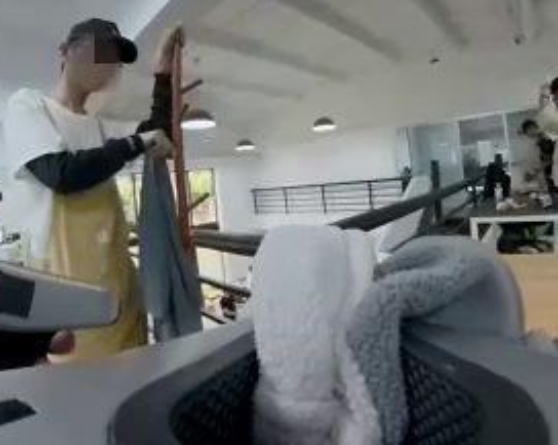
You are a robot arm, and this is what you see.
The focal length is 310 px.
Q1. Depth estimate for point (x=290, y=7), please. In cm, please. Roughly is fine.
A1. Approximately 356 centimeters.

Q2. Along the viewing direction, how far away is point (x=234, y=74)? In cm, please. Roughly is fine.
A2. Approximately 553 centimeters.

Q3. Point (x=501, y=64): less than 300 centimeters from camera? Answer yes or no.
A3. No.

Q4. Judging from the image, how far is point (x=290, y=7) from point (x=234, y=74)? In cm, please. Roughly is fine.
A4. Approximately 221 centimeters.

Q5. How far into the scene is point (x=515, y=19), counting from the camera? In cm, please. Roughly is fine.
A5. Approximately 321 centimeters.

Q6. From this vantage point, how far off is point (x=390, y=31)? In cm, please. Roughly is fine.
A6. Approximately 431 centimeters.

